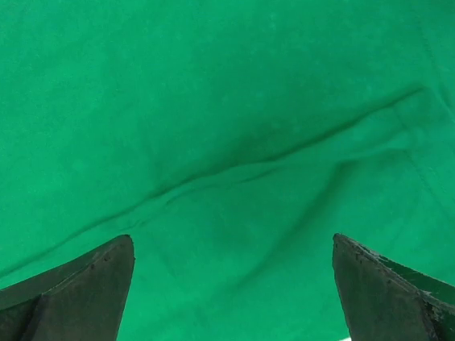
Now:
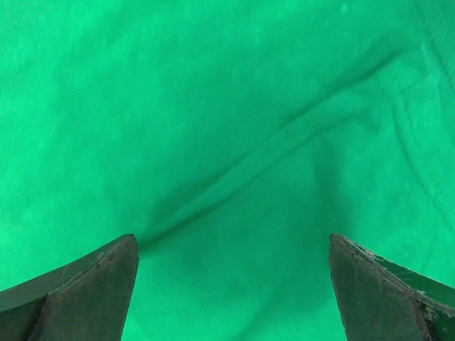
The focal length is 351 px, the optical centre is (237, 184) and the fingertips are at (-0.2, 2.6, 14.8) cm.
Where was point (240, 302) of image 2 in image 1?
[250, 248]
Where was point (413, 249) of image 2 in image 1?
[397, 207]
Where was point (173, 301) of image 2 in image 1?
[192, 243]
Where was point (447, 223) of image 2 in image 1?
[426, 185]
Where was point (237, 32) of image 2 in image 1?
[257, 18]
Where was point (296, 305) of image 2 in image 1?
[298, 251]
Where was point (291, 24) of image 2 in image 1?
[302, 11]
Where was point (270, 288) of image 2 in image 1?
[276, 236]
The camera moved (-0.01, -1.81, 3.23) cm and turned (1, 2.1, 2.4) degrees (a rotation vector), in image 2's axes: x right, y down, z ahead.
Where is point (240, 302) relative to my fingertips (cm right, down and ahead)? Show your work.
Same point in image 1: (250, 248)
Lens distortion: small
With the camera's turn undone = (250, 248) rotated by (-1, -2.1, -2.4) degrees = (240, 254)
Shift in y = 254 - 302 = -48 px
Pixels from centre = 254 - 184 = 70 px
Depth = (focal length * move down - pixels from centre * move ahead) / shift = (351 * (-1.81) - 70 * 3.23) / (-48) = (-635.31 - 226.1) / (-48) = -861.41 / (-48) = 17.9 cm
Right of the camera = (x - centre x) * depth / focal length = (240 - 237) * 17.9 / 351 = 0.2 cm
Down from the camera = (y - centre y) * depth / focal length = (302 - 184) * 17.9 / 351 = 6.0 cm
Offset = (right, down, depth) - fingertips = (0.2, 6.0, 17.9) - (-0.2, 2.6, 14.8) = (0.4, 3.4, 3.1) cm
If I closed now, would that point be between the fingertips? no
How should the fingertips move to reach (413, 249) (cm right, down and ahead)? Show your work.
Same point in image 1: (397, 207)
Lens distortion: small
With the camera's turn undone = (397, 207) rotated by (-1, -2.1, -2.4) degrees = (383, 206)
Shift in y = 206 - 249 = -43 px
Pixels from centre = 206 - 184 = 22 px
Depth = (focal length * move down - pixels from centre * move ahead) / shift = (351 * (-1.81) - 22 * 3.23) / (-43) = (-635.31 - 71.06) / (-43) = -706.37 / (-43) = 16.4 cm
Right of the camera = (x - centre x) * depth / focal length = (413 - 237) * 16.4 / 351 = 8.2 cm
Down from the camera = (y - centre y) * depth / focal length = (249 - 184) * 16.4 / 351 = 3.0 cm
Offset = (right, down, depth) - fingertips = (8.2, 3.0, 16.4) - (-0.2, 2.6, 14.8) = (8.4, 0.4, 1.6) cm
If I closed now, would that point be between the fingertips? no
